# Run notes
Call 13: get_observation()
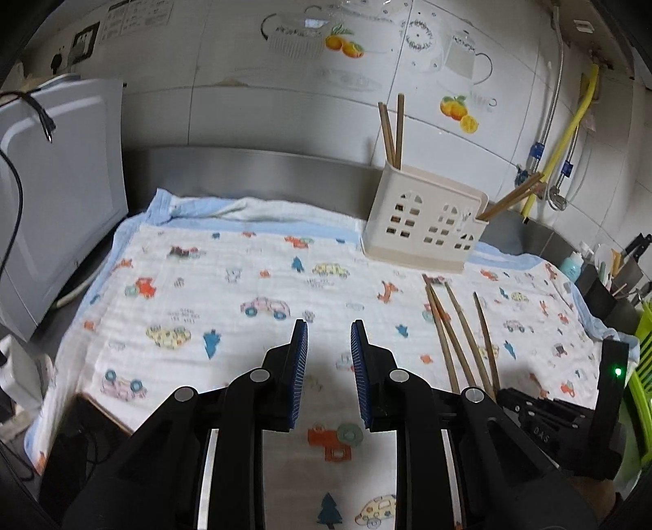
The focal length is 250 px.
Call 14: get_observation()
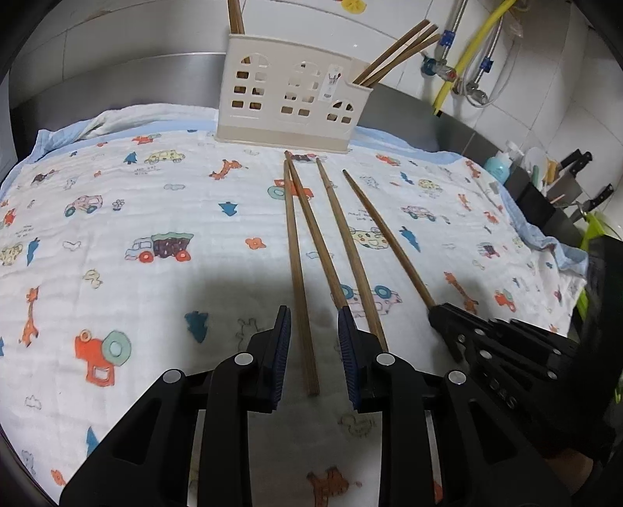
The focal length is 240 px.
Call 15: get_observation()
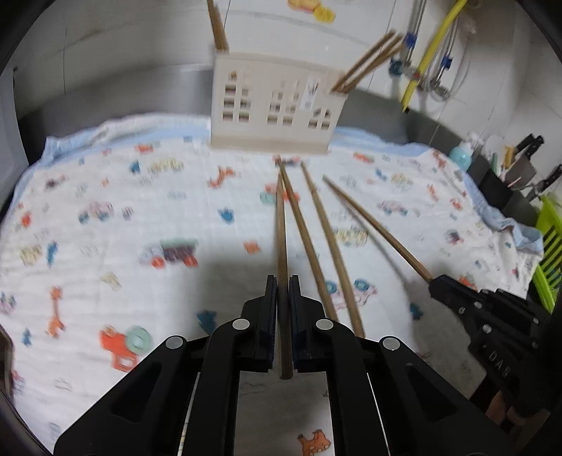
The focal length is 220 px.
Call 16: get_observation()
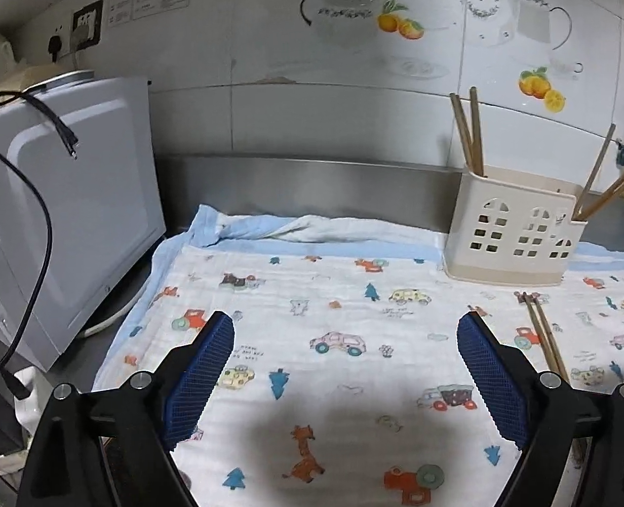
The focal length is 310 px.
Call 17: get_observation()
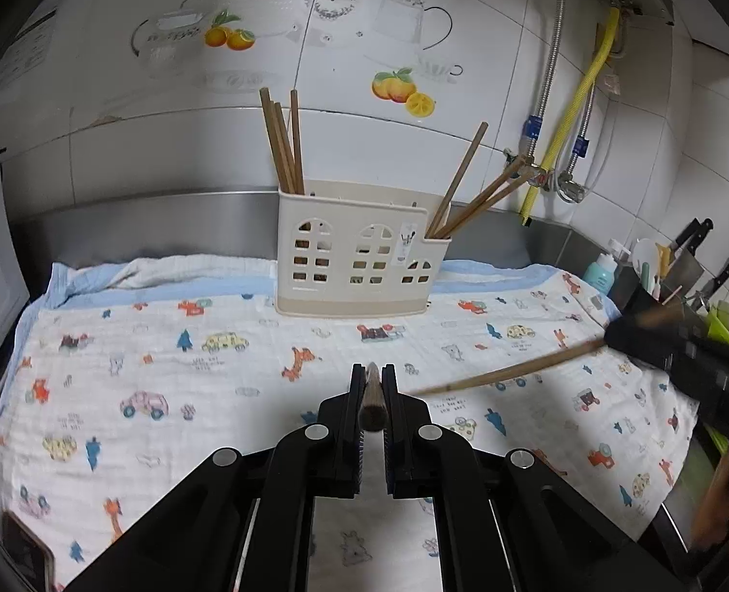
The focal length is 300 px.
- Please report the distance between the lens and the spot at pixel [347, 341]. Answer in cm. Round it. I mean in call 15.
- The depth is 7 centimeters.
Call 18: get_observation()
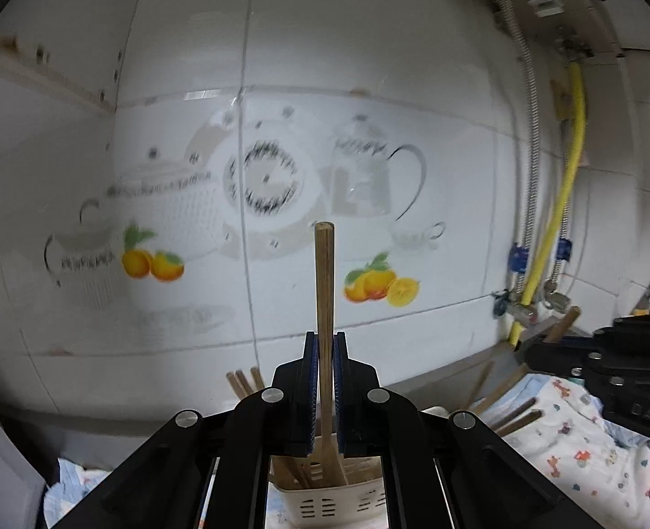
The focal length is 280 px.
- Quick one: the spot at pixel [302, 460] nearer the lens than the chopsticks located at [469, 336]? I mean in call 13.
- yes
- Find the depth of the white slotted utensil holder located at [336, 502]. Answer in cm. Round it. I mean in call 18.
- Looks like 20 centimeters.
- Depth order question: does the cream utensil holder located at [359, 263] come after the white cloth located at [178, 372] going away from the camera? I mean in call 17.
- yes
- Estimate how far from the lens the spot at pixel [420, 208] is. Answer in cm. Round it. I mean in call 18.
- The depth is 30 centimeters.
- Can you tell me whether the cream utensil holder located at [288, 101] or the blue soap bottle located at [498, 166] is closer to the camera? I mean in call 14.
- It's the cream utensil holder.
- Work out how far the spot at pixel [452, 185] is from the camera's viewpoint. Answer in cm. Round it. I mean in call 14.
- Close to 39 centimeters.
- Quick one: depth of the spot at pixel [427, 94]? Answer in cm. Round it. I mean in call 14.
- It's roughly 42 centimeters from the lens.
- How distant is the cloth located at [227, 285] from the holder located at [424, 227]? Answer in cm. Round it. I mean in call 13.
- Roughly 28 centimeters in a straight line.
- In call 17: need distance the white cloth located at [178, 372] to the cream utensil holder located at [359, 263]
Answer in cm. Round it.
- I get 22 centimeters.
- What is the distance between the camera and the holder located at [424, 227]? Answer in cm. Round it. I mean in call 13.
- It's about 35 centimeters away.
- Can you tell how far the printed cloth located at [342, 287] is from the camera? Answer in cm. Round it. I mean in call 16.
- Around 37 centimeters.
